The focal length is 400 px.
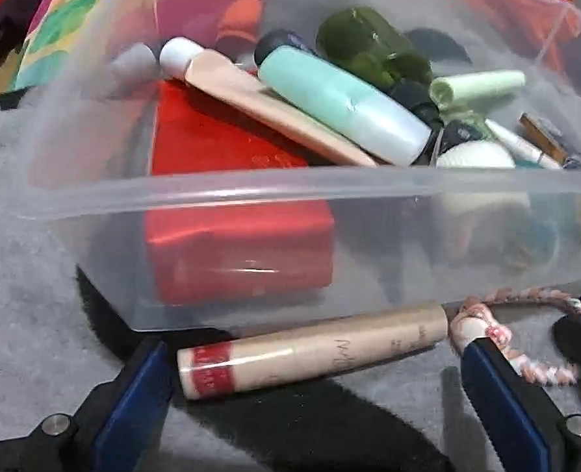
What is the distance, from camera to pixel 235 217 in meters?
0.073

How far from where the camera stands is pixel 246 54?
0.202m

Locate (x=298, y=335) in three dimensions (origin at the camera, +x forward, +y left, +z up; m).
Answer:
(0.113, -0.002, -0.029)

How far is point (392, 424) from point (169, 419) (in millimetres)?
68

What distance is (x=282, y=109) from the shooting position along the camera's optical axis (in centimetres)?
14.6

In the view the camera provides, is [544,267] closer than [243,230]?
No

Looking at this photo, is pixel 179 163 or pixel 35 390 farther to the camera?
pixel 179 163

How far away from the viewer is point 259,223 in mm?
76

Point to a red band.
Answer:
[212, 370]

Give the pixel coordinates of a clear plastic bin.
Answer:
(254, 196)

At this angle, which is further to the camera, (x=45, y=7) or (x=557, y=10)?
(x=45, y=7)

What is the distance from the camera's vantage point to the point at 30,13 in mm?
502

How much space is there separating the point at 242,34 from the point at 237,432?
185mm

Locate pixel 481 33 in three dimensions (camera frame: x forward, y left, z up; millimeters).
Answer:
(201, -114, 125)

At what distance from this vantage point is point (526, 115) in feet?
0.646

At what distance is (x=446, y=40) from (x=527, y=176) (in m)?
0.171

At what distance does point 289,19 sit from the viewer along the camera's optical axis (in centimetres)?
18.7

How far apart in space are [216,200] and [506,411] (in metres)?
0.079

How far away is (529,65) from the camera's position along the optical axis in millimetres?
222
